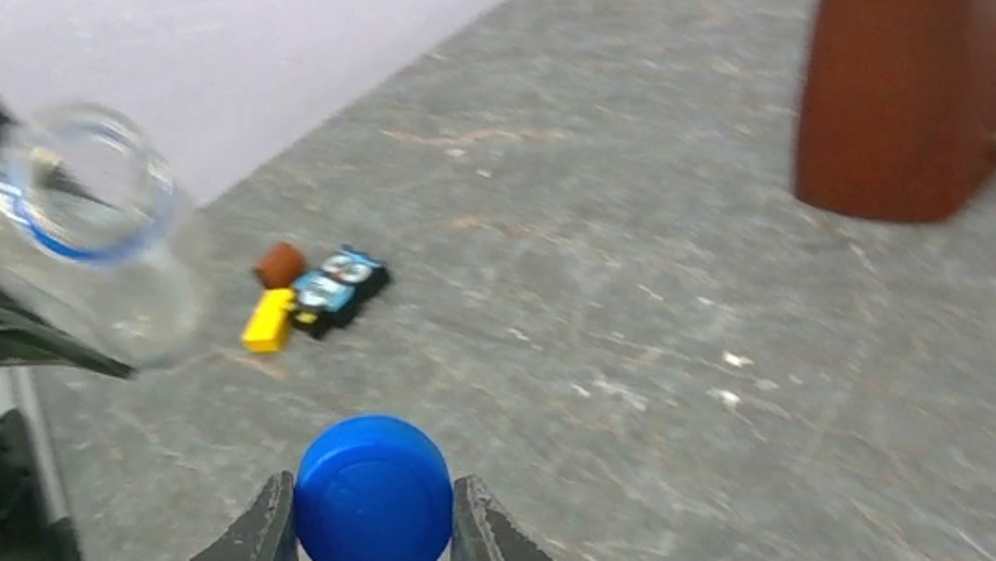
[request] If this photo were rotated 90 degrees clockwise, would the blue cap near (371, 489) be above or below the bottle near (67, 213)?
[reply] below
[request] To separate the blue cap near (371, 489) from the bottle near (67, 213) by inserting the gripper between them, on which side of the blue cap near (371, 489) does it enter in the image, right or left?
[reply] left
